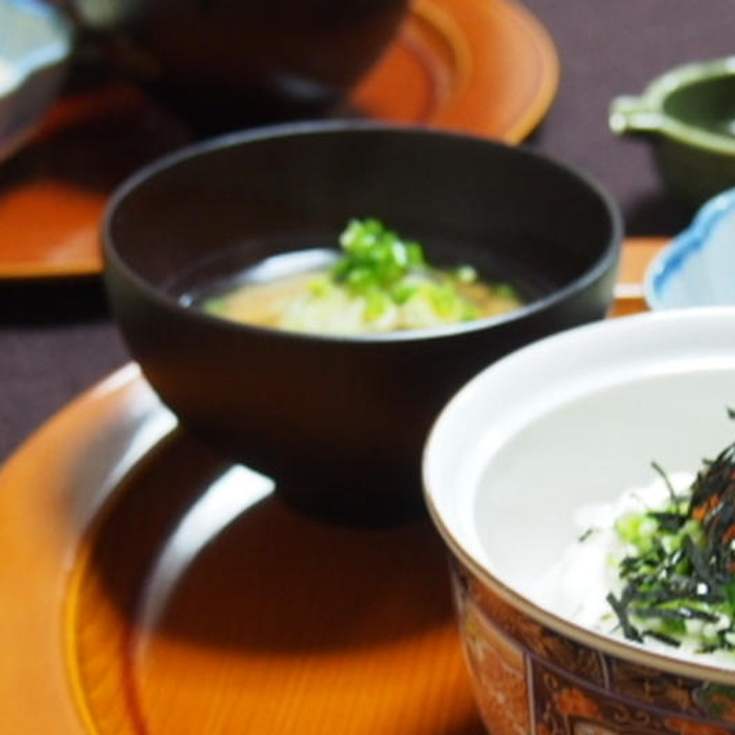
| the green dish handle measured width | 1.2 cm |
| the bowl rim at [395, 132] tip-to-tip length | 11.8 cm |
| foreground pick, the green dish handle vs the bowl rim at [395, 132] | The bowl rim |
